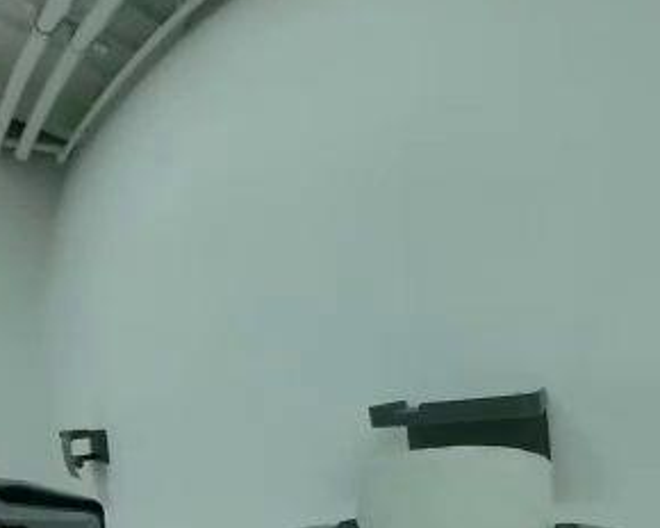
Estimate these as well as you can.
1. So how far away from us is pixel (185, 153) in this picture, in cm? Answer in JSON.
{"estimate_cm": 95.5}
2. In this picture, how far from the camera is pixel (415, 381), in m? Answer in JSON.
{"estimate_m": 0.389}
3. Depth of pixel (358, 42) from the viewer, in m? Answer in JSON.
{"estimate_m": 0.663}
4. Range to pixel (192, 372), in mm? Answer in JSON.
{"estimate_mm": 679}
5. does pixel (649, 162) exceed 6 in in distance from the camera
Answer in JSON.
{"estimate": true}
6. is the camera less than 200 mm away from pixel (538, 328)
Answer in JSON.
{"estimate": false}
